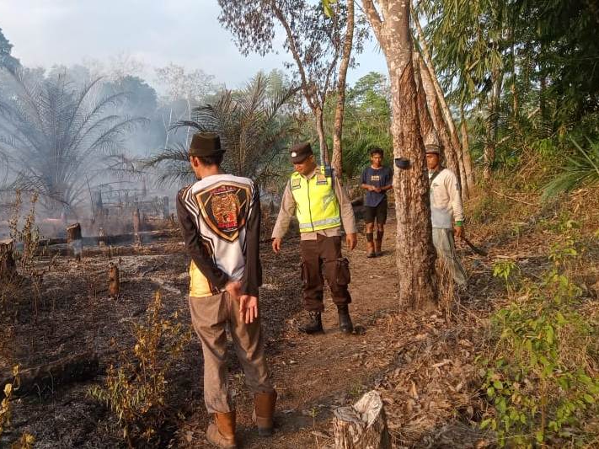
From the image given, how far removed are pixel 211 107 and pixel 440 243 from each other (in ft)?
22.4

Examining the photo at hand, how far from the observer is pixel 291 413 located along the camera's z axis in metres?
3.62

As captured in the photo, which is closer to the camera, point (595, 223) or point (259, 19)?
point (595, 223)

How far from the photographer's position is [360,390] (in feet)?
12.4

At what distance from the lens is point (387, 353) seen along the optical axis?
4.37m

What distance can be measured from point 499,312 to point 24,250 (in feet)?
17.3

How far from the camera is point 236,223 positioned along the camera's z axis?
125 inches

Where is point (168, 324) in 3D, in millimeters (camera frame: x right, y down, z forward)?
(-1097, 843, 4090)

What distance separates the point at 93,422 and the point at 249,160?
8430 mm

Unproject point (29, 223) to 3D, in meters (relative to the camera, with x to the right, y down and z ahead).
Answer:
(-3.02, -0.01, 5.45)

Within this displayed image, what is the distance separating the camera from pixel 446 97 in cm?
1194

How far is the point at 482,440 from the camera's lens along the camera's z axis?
285 cm

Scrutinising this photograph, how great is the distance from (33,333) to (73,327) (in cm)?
40

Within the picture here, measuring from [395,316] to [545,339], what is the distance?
250cm

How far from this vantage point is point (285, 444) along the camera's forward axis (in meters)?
3.22

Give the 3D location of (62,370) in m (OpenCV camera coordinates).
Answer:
(-1.95, 1.20, 4.02)

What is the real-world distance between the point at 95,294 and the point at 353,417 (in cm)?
526

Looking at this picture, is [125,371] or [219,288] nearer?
[219,288]

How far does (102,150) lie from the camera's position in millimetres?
17848

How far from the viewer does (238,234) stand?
10.5ft

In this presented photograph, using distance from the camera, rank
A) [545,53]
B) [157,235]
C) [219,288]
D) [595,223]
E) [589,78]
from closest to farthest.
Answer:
[219,288]
[595,223]
[589,78]
[545,53]
[157,235]

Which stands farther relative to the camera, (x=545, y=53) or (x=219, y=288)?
(x=545, y=53)

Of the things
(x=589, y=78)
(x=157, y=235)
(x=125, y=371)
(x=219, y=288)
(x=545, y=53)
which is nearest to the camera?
(x=219, y=288)
